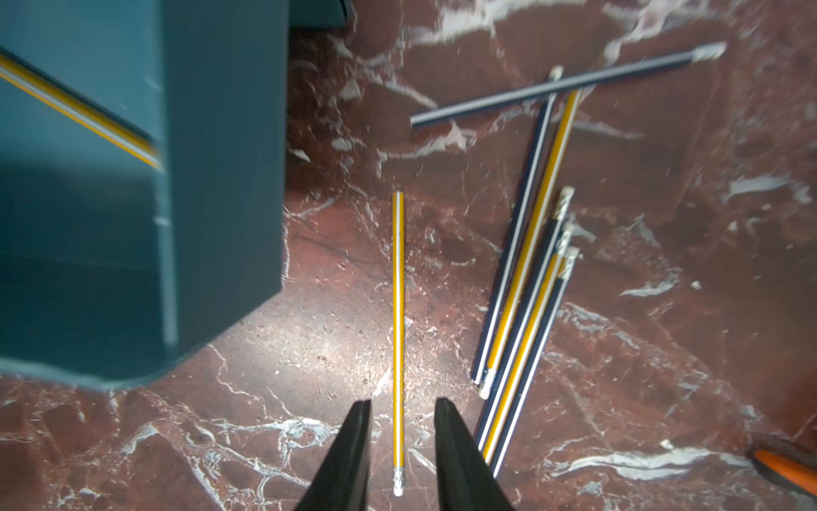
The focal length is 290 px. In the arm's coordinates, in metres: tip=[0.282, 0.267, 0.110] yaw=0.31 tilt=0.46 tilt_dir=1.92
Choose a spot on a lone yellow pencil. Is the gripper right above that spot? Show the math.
Lone yellow pencil: at (398, 331)
Going straight down, the gripper lands at: (405, 332)
Gap right in the image ~ -0.005 m
Gap up in the image ~ 0.002 m
Image right, in the arm's axes = (cos(yaw), sin(yaw)) = (cos(0.31), sin(0.31)) = (0.952, 0.305)
Image up, in the arm's axes = (-sin(yaw), cos(yaw)) = (-0.305, 0.952)
Move = gap right * image right + gap up * image up = -0.005 * (0.952, 0.305) + 0.002 * (-0.305, 0.952) = (-0.005, 0.000) m
Target = tip + move = (0.282, 0.267) + (-0.005, 0.000) = (0.277, 0.267) m
Length of the move = sqrt((-0.005)**2 + 0.000**2) = 0.005 m
Lined up (within 0.02 m)? 0.005 < 0.02, so yes
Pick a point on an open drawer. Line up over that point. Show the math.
Open drawer: at (221, 177)
Going straight down, the gripper lands at: (405, 332)
Gap right in the image ~ -0.047 m
Gap up in the image ~ 0.069 m
Image right, in the arm's axes = (cos(yaw), sin(yaw)) = (cos(0.31), sin(0.31)) = (0.952, 0.305)
Image up, in the arm's axes = (-sin(yaw), cos(yaw)) = (-0.305, 0.952)
Move = gap right * image right + gap up * image up = -0.047 * (0.952, 0.305) + 0.069 * (-0.305, 0.952) = (-0.066, 0.051) m
Target = tip + move = (0.282, 0.267) + (-0.066, 0.051) = (0.216, 0.318) m
Length of the move = sqrt((-0.066)**2 + 0.051**2) = 0.083 m
Lined up to begin with (within 0.02 m)? 0.083 >= 0.02, so no
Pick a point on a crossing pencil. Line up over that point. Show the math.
Crossing pencil: at (566, 85)
Going straight down, the gripper lands at: (405, 332)
Gap right in the image ~ 0.097 m
Gap up in the image ~ 0.145 m
Image right, in the arm's axes = (cos(yaw), sin(yaw)) = (cos(0.31), sin(0.31)) = (0.952, 0.305)
Image up, in the arm's axes = (-sin(yaw), cos(yaw)) = (-0.305, 0.952)
Move = gap right * image right + gap up * image up = 0.097 * (0.952, 0.305) + 0.145 * (-0.305, 0.952) = (0.048, 0.168) m
Target = tip + move = (0.282, 0.267) + (0.048, 0.168) = (0.330, 0.435) m
Length of the move = sqrt(0.048**2 + 0.168**2) = 0.175 m
Lined up to begin with (within 0.02 m)? 0.175 >= 0.02, so no
